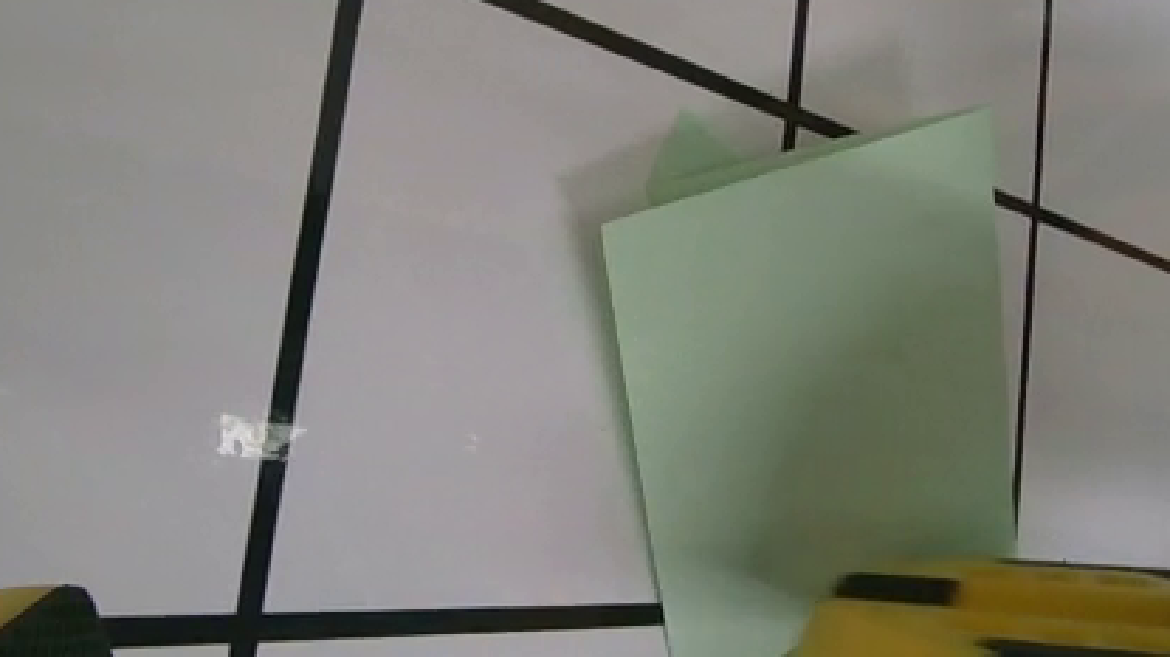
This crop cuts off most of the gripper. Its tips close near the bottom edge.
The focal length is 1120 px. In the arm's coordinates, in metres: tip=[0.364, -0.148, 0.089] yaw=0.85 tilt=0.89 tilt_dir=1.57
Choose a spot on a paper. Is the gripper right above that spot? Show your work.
Paper: at (799, 297)
Going straight down, the gripper lands at: (244, 519)
Error right in the image: about 0.108 m
Error up in the image: about 0.032 m
Image right, in the arm's axes = (cos(yaw), sin(yaw)) = (cos(0.85), sin(0.85)) = (0.660, 0.751)
Image up, in the arm's axes = (-sin(yaw), cos(yaw)) = (-0.751, 0.660)
Move = error right * image right + error up * image up = 0.108 * (0.660, 0.751) + 0.032 * (-0.751, 0.660) = (0.047, 0.102) m
Goal = tip + move = (0.364, -0.148) + (0.047, 0.102) = (0.411, -0.046) m
Length of the move = sqrt(0.047^2 + 0.102^2) = 0.112 m
Lined up (within 0.02 m)? 0.112 >= 0.02, so no
